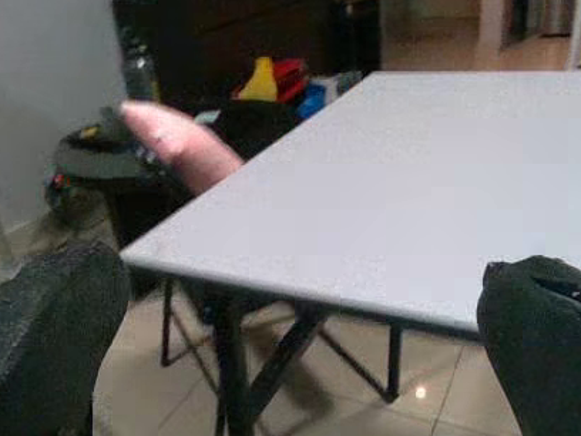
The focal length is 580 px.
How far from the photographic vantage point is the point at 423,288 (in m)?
0.431

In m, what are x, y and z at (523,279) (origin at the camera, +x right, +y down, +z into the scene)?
(0.035, 0.010, 0.091)

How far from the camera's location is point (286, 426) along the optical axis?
1138 millimetres

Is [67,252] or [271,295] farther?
[271,295]

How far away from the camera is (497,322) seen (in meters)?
0.098

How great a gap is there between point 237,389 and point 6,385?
577 mm

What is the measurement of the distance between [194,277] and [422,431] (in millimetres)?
760

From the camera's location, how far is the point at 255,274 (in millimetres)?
479

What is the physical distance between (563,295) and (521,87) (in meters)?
0.850

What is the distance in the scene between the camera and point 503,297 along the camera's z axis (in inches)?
3.77

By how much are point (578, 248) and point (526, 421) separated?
41.4cm

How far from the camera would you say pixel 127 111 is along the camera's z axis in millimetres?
1012

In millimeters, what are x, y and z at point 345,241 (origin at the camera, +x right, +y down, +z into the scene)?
(47, 21, 511)

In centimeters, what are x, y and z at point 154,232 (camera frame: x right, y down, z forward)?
(-13.7, 1.6, 57.7)

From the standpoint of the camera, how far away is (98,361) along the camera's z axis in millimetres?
86

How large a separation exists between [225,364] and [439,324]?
268 mm

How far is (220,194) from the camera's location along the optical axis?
25.28 inches

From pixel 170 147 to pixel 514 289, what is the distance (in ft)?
2.958

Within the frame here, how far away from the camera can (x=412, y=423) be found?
3.620 ft
